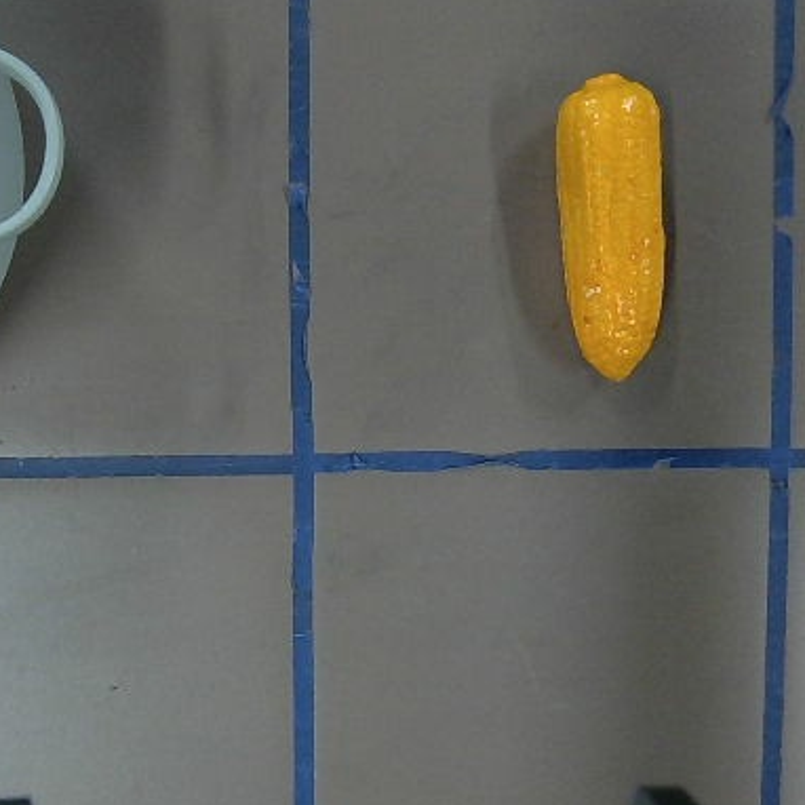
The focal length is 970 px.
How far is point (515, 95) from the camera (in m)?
0.47
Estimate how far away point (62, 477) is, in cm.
47.3
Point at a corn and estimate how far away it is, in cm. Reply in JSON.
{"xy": [612, 114], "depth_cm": 43.1}
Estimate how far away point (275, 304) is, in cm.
47.2
